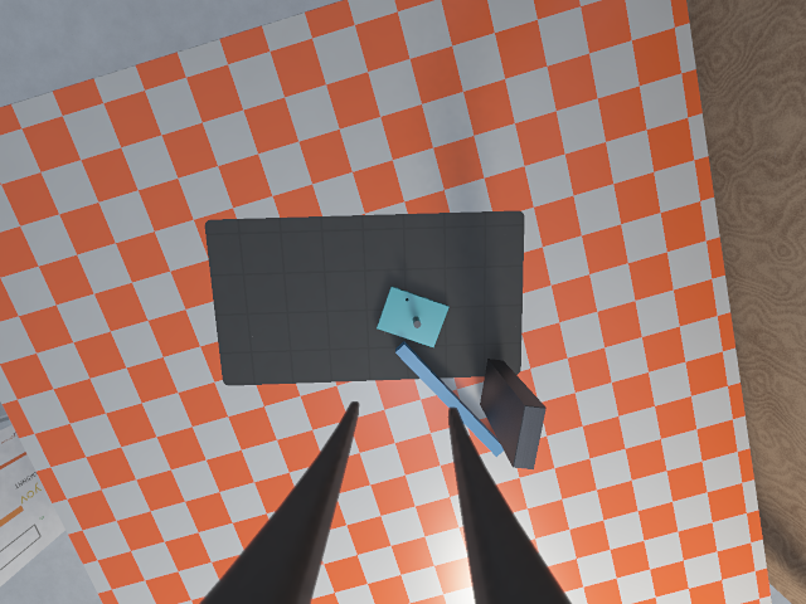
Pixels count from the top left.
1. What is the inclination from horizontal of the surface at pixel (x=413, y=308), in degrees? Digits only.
0
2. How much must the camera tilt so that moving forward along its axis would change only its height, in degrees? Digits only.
9
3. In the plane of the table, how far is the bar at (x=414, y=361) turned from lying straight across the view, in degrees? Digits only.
47
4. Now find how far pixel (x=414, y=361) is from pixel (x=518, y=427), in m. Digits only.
0.153
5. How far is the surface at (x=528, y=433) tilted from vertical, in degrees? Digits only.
90
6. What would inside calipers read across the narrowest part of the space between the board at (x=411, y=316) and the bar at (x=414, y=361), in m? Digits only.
0.006
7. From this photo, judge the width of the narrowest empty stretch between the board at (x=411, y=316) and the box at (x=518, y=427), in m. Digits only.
0.074
